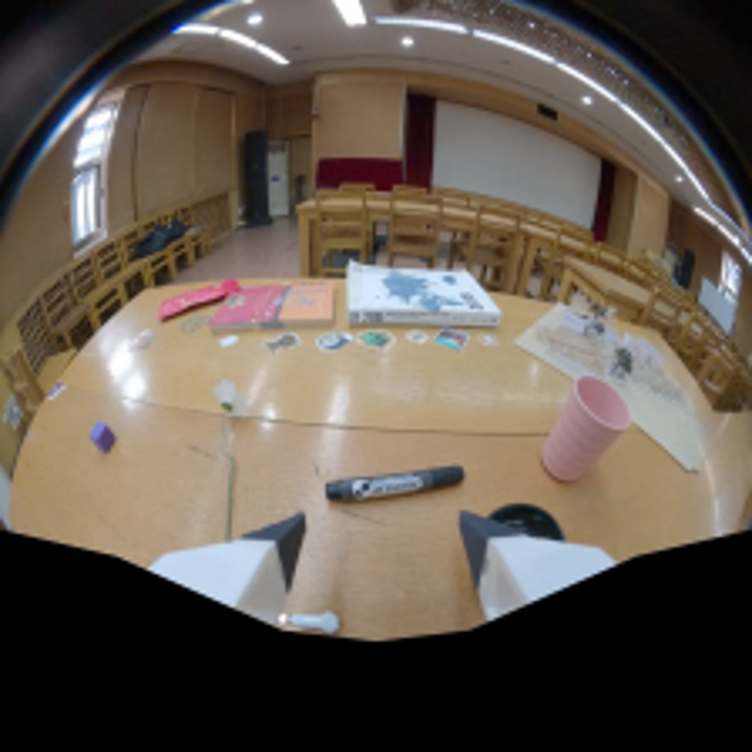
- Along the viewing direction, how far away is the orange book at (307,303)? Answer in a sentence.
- The distance between the lens and the orange book at (307,303) is 526 millimeters.
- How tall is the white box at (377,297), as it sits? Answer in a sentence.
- The white box at (377,297) rises 35 millimeters from the table.
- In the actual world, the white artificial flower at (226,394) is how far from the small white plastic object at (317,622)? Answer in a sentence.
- A string stretched from the white artificial flower at (226,394) to the small white plastic object at (317,622) would measure 251 millimeters.
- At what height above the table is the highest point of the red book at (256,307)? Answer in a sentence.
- The top of the red book at (256,307) is 20 millimeters above the table.
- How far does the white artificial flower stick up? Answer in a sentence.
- The white artificial flower stands 47 millimeters high.
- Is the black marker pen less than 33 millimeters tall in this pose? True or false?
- True
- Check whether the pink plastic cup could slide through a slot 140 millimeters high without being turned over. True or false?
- True
